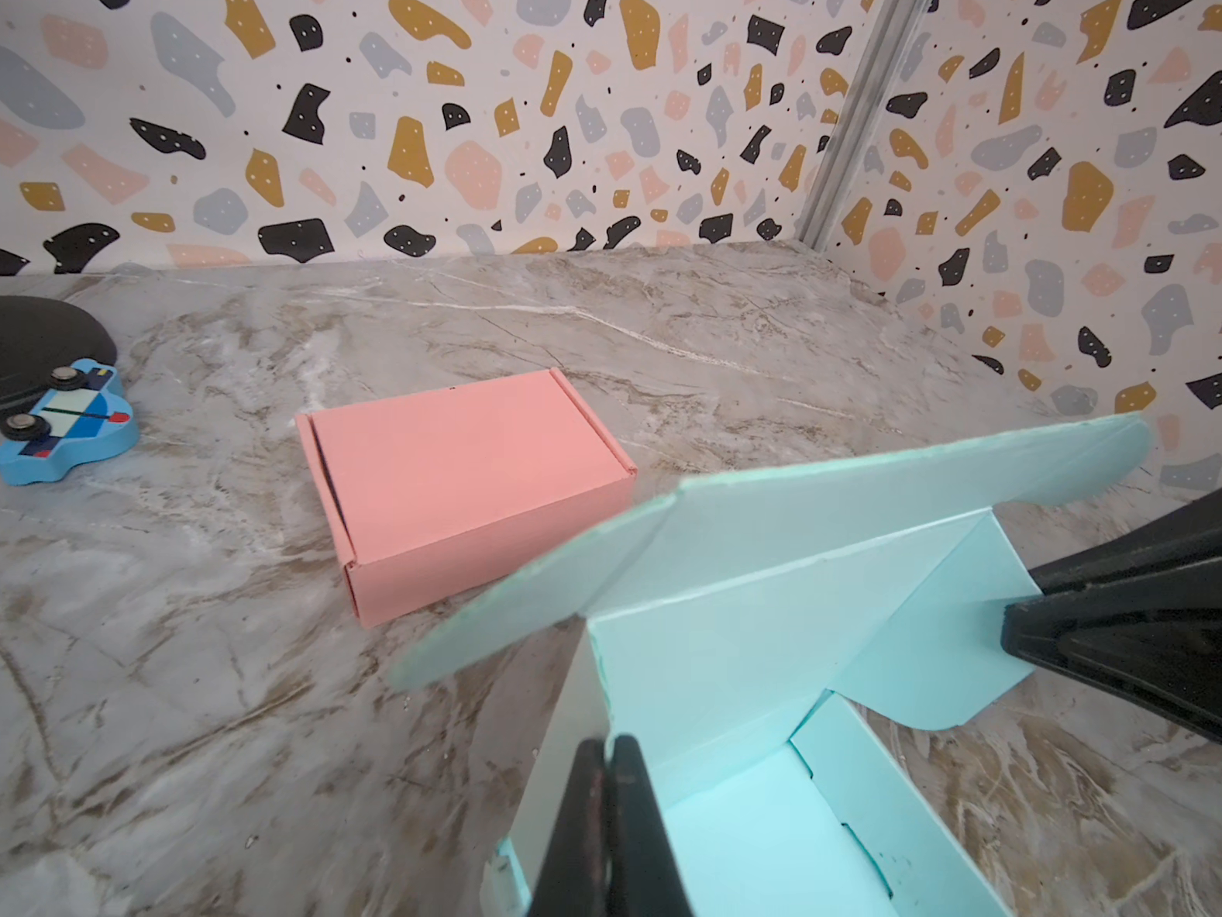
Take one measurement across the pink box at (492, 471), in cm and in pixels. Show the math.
Actual size ≈ 15.1 cm
Edges: (329, 522), (610, 435)
Apparent size = √((610 − 329)² + (522 − 435)²) = 294 px
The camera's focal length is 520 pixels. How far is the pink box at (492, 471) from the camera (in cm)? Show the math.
Depth = focal length × actual size ÷ apparent size = 520 × 15.1 ÷ 294 = 26.7 cm
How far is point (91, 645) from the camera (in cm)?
22.0
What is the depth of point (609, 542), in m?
0.09
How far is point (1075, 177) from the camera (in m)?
0.54
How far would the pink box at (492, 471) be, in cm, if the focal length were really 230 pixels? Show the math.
Depth = focal length × actual size ÷ apparent size = 230 × 15.1 ÷ 294 = 11.8 cm
